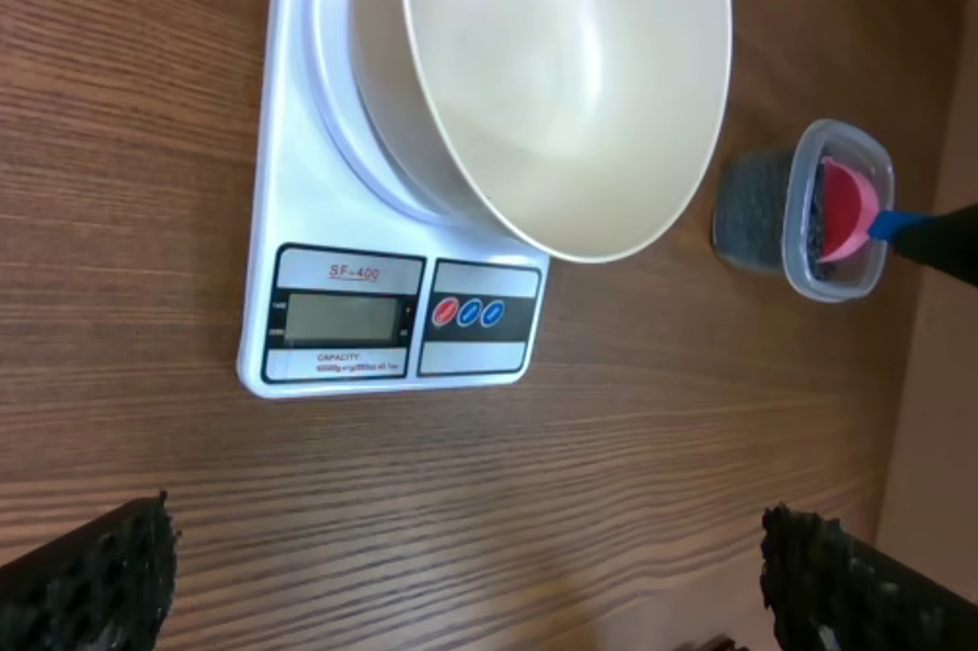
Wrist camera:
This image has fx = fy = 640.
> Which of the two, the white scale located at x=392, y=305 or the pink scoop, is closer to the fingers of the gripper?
the white scale
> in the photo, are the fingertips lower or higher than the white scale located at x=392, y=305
lower
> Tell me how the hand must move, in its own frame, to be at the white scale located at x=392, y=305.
3.8 cm left; 4.5 cm down; 17.6 cm forward
